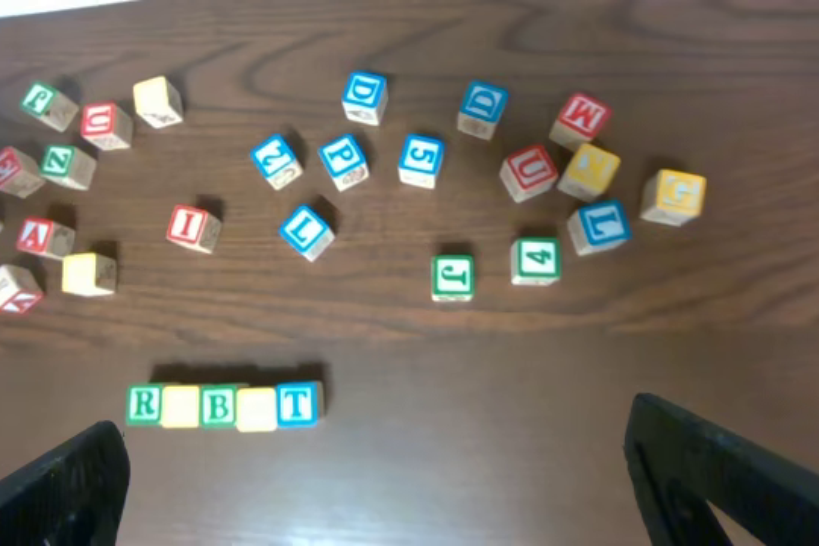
Q1. Figure out whether the yellow-faced cube at (674, 191) lies left or right of the hand.
A1. right

Q2. Figure out whether the blue-framed cube at (307, 232) lies left or right of the hand.
A2. left

Q3. Figure out whether the block at (484, 99) lies left or right of the hand.
A3. right

Q4. For pointing straight at the block at (484, 99), is the needed shift up or down in the camera frame?
A4. up

Q5. Approach-axis distance from fingertips to the blue-framed cube at (307, 232), please. [inches]
A5. approx. 11.6 in

Q6. Distance of the block at (484, 99) from the lens, in inches?
A6. approx. 15.4 in

